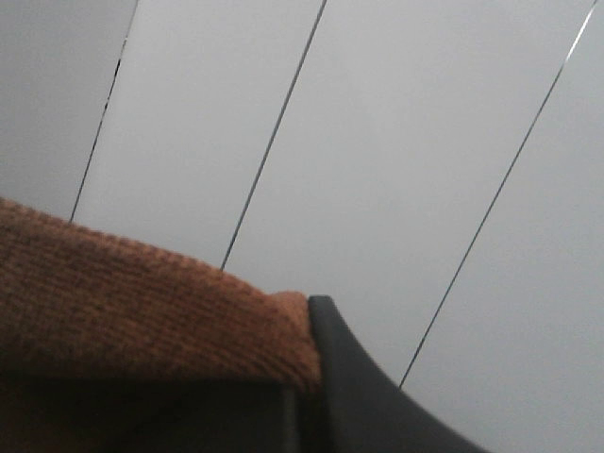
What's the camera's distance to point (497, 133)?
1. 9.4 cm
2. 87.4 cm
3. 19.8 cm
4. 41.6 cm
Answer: 2. 87.4 cm
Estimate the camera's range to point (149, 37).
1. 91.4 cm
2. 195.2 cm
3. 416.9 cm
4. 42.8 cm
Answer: 1. 91.4 cm
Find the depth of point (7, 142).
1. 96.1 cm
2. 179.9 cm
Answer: 1. 96.1 cm
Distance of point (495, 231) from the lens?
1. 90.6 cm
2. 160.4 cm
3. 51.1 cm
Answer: 1. 90.6 cm
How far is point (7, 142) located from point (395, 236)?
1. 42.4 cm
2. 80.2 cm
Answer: 2. 80.2 cm
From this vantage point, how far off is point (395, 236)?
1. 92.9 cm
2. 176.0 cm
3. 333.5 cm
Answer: 1. 92.9 cm
